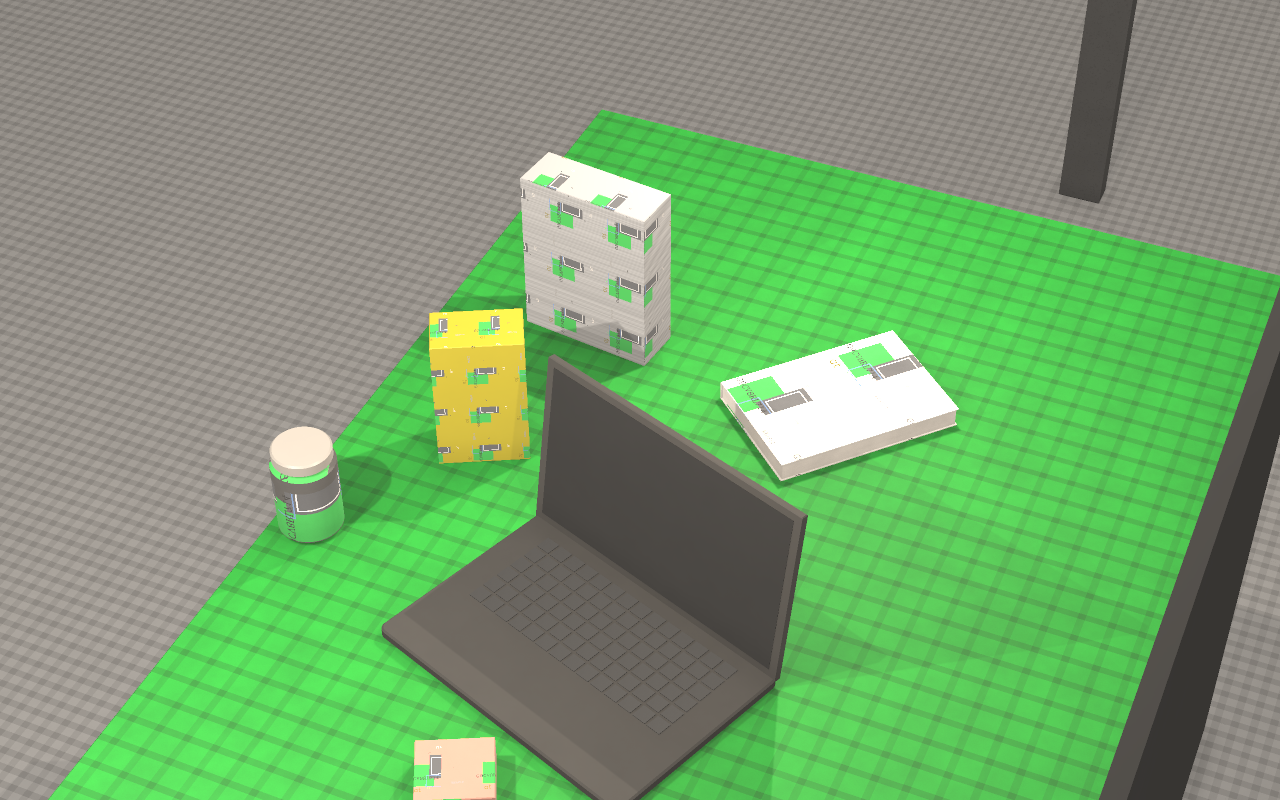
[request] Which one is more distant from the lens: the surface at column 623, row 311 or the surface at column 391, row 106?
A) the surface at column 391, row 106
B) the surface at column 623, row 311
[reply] A
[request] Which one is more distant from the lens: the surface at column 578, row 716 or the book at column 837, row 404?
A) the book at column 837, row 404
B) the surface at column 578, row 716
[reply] A
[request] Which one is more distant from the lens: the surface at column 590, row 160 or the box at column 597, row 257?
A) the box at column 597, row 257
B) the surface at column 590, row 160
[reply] B
